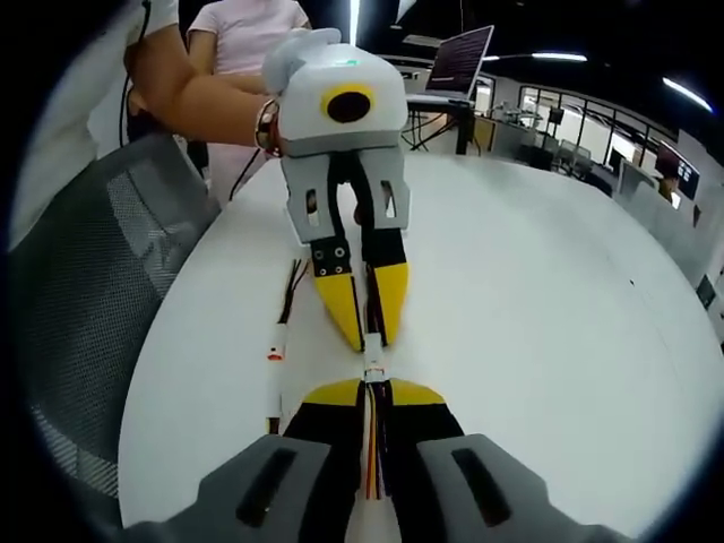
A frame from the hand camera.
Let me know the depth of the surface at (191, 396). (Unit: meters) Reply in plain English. Looking through the camera, the surface at (191, 396) is about 0.112 meters away.
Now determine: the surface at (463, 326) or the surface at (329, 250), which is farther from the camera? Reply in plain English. Between the surface at (463, 326) and the surface at (329, 250), the more distant from the lens is the surface at (463, 326).
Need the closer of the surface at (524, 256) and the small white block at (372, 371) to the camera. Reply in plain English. Checking the surface at (524, 256) against the small white block at (372, 371), the one with less depth is the small white block at (372, 371).
